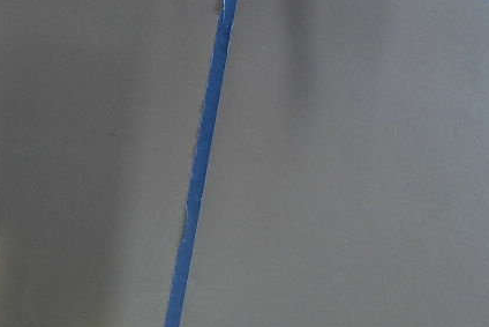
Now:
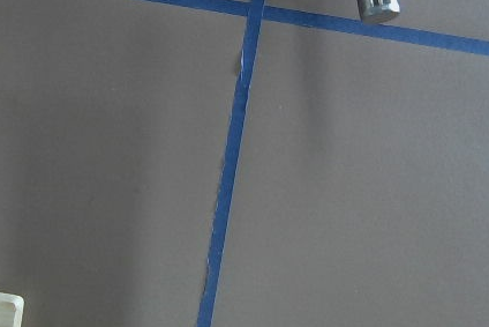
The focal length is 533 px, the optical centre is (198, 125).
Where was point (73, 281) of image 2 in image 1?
[46, 227]
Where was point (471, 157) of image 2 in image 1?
[461, 102]
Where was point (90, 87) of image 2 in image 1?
[64, 24]
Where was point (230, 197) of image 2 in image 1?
[210, 141]
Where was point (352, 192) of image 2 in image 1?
[337, 137]
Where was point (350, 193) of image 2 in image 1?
[334, 138]
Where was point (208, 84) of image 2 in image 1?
[188, 23]
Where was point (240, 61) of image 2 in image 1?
[222, 0]
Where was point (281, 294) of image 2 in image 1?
[262, 242]
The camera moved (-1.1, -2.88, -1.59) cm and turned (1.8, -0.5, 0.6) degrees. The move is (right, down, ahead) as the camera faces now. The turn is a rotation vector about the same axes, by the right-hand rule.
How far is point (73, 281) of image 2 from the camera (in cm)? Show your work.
In image 1: (46, 227)
Lens distortion: small
Corrected for the turn = (46, 227) rotated by (-1.8, 0.5, -0.6) degrees = (51, 246)
Parallax in y = 246 - 281 = -35 px
Pixels from centre = 246 - 125 = 121 px
Depth = (focal length * move down - pixels from centre * move ahead) / parallax = (533 * (-2.88) - 121 * (-1.59)) / (-35) = (-1535.04 - (-192.39)) / (-35) = -1342.65 / (-35) = 38.4 cm
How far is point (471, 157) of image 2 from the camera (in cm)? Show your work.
In image 1: (461, 102)
Lens distortion: small
Corrected for the turn = (461, 102) rotated by (-1.8, 0.5, -0.6) degrees = (466, 116)
Parallax in y = 116 - 157 = -41 px
Pixels from centre = 116 - 125 = -9 px
Depth = (focal length * move down - pixels from centre * move ahead) / parallax = (533 * (-2.88) - (-9) * (-1.59)) / (-41) = (-1535.04 - 14.31) / (-41) = -1549.35 / (-41) = 37.8 cm
